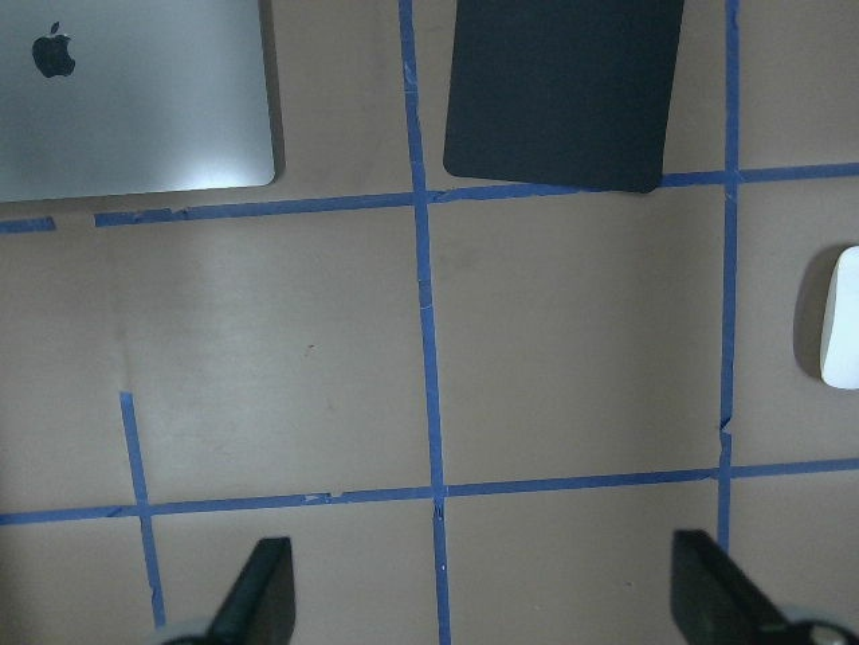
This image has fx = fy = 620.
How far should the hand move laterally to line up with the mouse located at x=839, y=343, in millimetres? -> 301mm to the right to line up with the mouse located at x=839, y=343.
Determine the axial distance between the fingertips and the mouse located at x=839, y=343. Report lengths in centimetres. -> Looks like 31.9cm.
